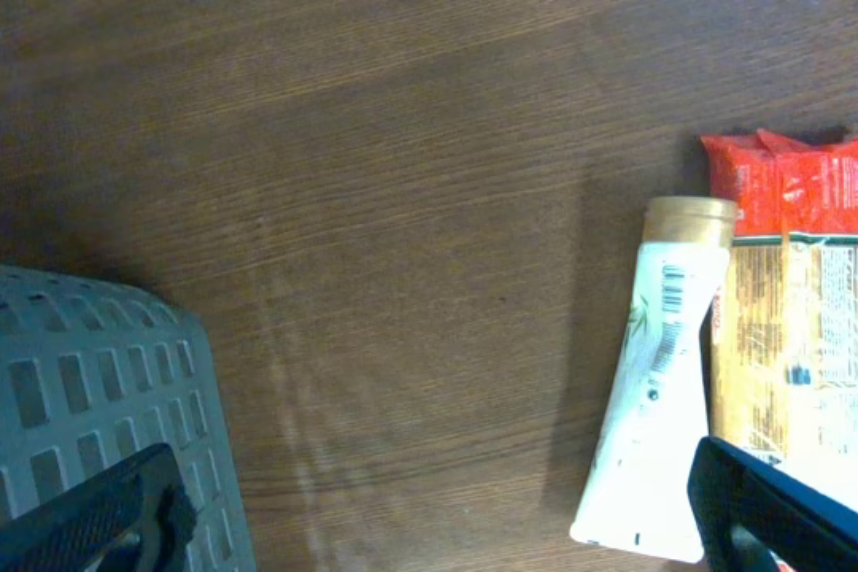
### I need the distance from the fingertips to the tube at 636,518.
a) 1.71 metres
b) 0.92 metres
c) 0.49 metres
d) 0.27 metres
d) 0.27 metres

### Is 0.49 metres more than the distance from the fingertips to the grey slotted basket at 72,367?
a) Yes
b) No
a) Yes

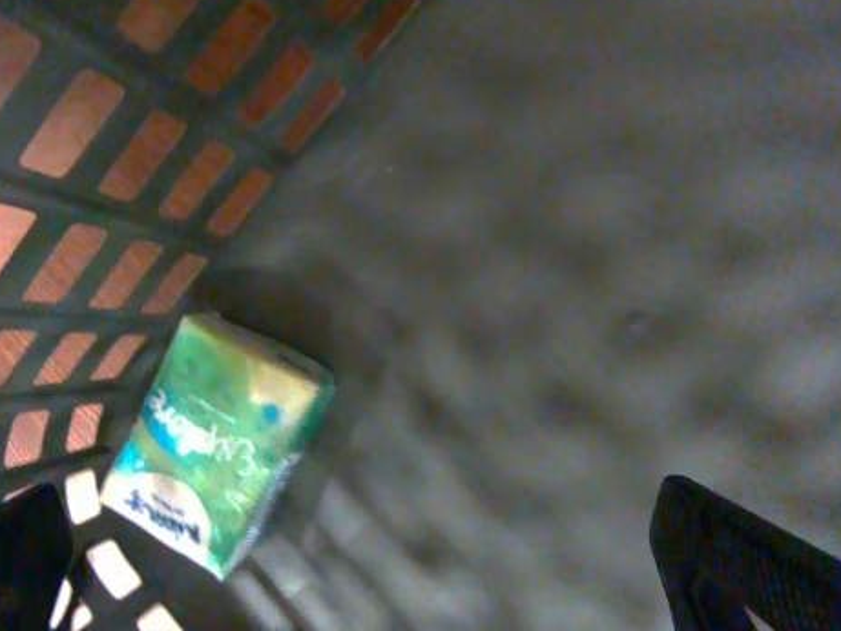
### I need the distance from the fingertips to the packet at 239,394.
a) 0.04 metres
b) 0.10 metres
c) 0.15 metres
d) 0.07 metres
b) 0.10 metres

